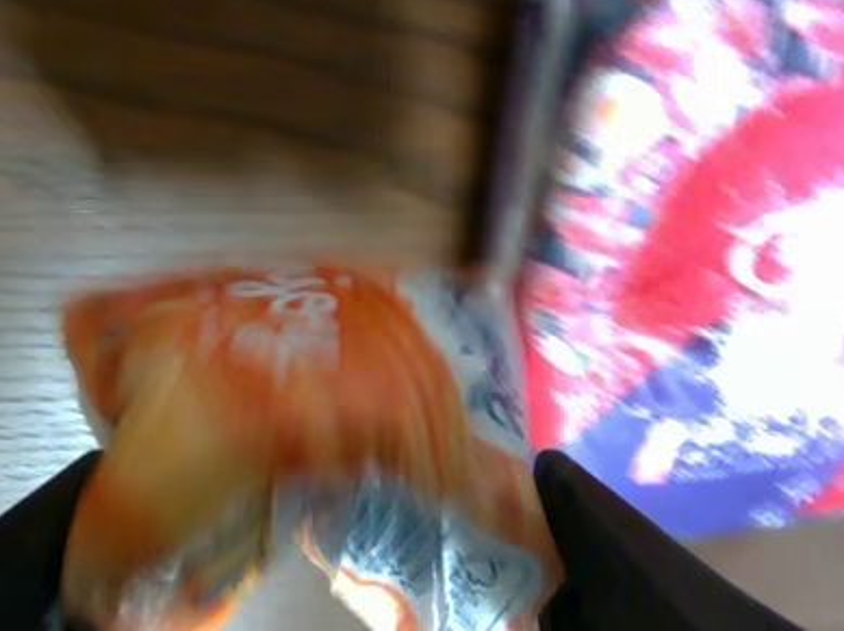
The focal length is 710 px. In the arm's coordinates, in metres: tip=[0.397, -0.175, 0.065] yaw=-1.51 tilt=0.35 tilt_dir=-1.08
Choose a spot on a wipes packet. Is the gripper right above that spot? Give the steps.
Wipes packet: pixel (339, 465)
Where the gripper would land: (311, 491)
Gap right in the picture: about 0.001 m
Gap up in the picture: about 0.010 m
Picture right, in the arm's axes = (cos(yaw), sin(yaw)) = (cos(-1.51), sin(-1.51)) = (0.061, -0.998)
Picture up, in the arm's axes = (-sin(yaw), cos(yaw)) = (0.998, 0.061)
Move = gap right * picture right + gap up * picture up = 0.001 * (0.061, -0.998) + 0.010 * (0.998, 0.061) = (0.010, 0.000) m
Goal = tip + move = (0.397, -0.175) + (0.010, 0.000) = (0.407, -0.175) m
Distance to move = sqrt(0.010^2 + 0.000^2) = 0.010 m
Lined up (within 0.02 m)? 0.010 < 0.02, so yes
